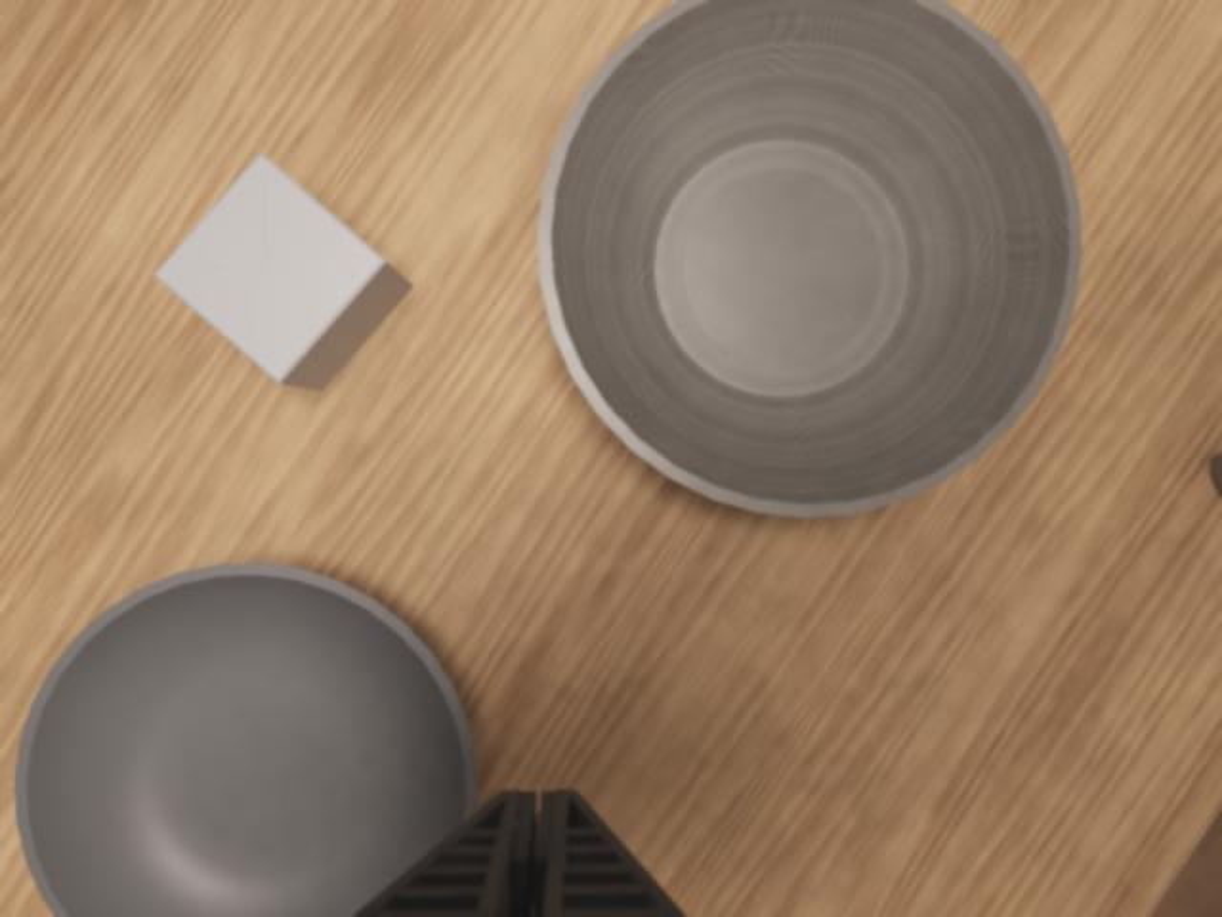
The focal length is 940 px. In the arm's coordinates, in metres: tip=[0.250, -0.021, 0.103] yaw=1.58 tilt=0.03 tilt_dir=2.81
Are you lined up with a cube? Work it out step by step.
Cube: at (283, 277)
Where the gripper would land: (559, 637)
Offset right in the image: about -0.063 m
Offset up in the image: about 0.092 m
Image right, in the arm's axes = (cos(yaw), sin(yaw)) = (cos(1.58), sin(1.58)) = (-0.009, 1.000)
Image up, in the arm's axes = (-sin(yaw), cos(yaw)) = (-1.000, -0.009)
Move = offset right * image right + offset up * image up = -0.063 * (-0.009, 1.000) + 0.092 * (-1.000, -0.009) = (-0.091, -0.064) m
Goal = tip + move = (0.250, -0.021) + (-0.091, -0.064) = (0.159, -0.085) m
Distance to move = sqrt((-0.091)^2 + (-0.064)^2) = 0.111 m
Lined up (within 0.02 m)? 0.111 >= 0.02, so no
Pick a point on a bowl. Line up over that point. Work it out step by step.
Bowl: at (239, 751)
Where the gripper would land: (559, 637)
Offset right in the image: about -0.086 m
Offset up in the image: about -0.029 m
Image right, in the arm's axes = (cos(yaw), sin(yaw)) = (cos(1.58), sin(1.58)) = (-0.009, 1.000)
Image up, in the arm's axes = (-sin(yaw), cos(yaw)) = (-1.000, -0.009)
Move = offset right * image right + offset up * image up = -0.086 * (-0.009, 1.000) + (-0.029) * (-1.000, -0.009) = (0.030, -0.086) m
Goal = tip + move = (0.250, -0.021) + (0.030, -0.086) = (0.280, -0.107) m
Distance to move = sqrt(0.030^2 + (-0.086)^2) = 0.091 m
Lined up before the move (within 0.02 m)? 0.091 >= 0.02, so no
